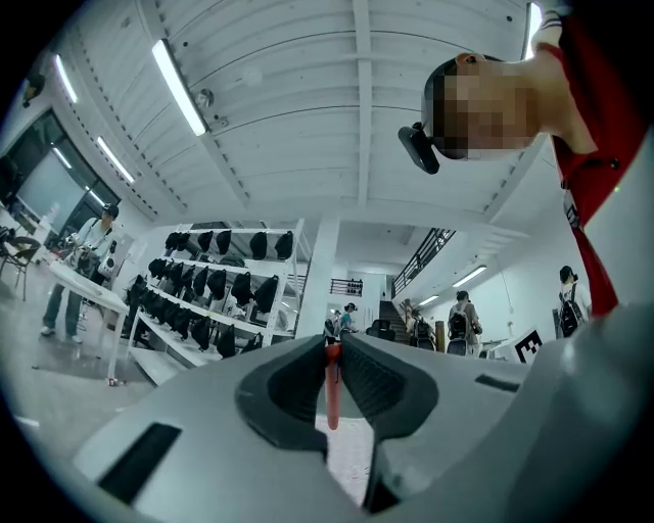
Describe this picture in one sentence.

A fisheye view from a gripper shows its dark jaws around a thin reddish object in a large white room, with a person in red leaning in at the upper right and racks of dark items and other people in the background.

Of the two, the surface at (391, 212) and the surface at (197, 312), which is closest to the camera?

the surface at (197, 312)

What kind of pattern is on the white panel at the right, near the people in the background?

A black and white square marker pattern

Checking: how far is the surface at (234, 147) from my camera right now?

1.56m

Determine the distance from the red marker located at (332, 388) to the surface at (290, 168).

2.23m

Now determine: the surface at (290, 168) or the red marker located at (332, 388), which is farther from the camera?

the surface at (290, 168)

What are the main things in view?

Gripper jaws, a thin reddish object, people, white racks with dark items, a white table, stairs, ceiling lights

